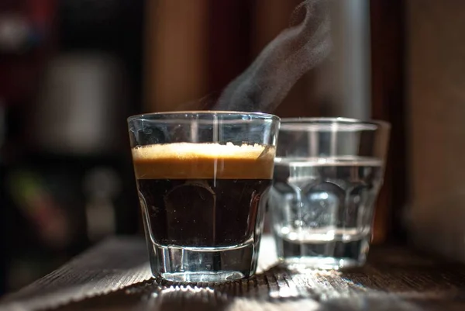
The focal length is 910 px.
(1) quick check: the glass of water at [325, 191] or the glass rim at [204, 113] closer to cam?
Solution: The closer one is the glass rim.
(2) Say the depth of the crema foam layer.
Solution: The depth is 42.2 cm.
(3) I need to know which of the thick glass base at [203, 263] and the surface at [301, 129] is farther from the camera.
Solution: The surface at [301, 129] lies farther out.
